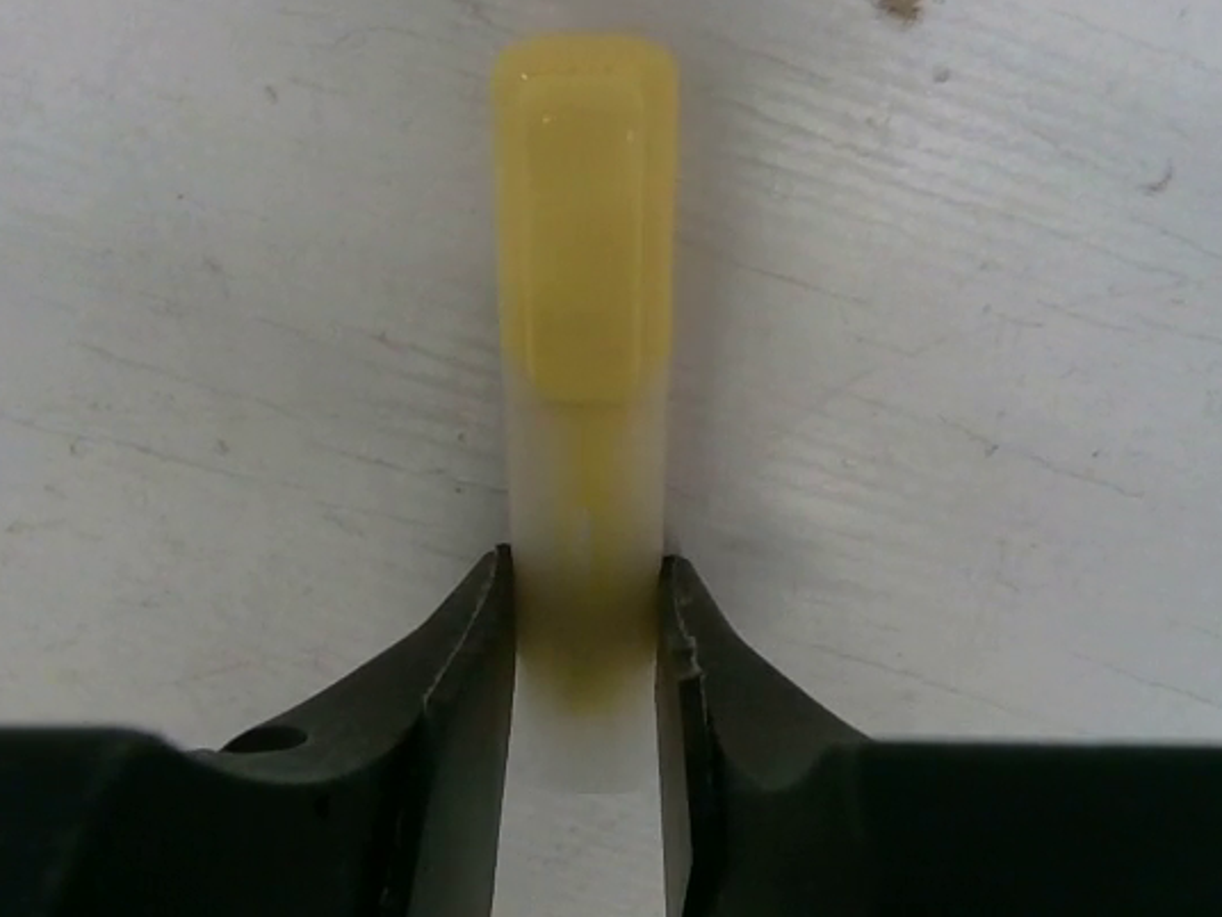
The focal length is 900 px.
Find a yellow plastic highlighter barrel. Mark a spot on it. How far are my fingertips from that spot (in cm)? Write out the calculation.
Where the fingertips would meet: pixel (589, 578), depth ~ 14.9 cm
Yellow plastic highlighter barrel: pixel (584, 101), depth ~ 11.1 cm
Forward = object depth - fingertip depth = 11.1 - 14.9 = -3.8 cm
Right of the fingertips ~ 0.1 cm
Down from the fingertips ~ -6.4 cm
Distance = sqrt(forward**2 + right**2 + down**2) = sqrt((-3.8)**2 + 0.1**2 + (-6.4)**2) = 7.4 cm
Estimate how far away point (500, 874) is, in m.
0.181
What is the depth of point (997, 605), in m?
0.149
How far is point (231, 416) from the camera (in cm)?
14.1
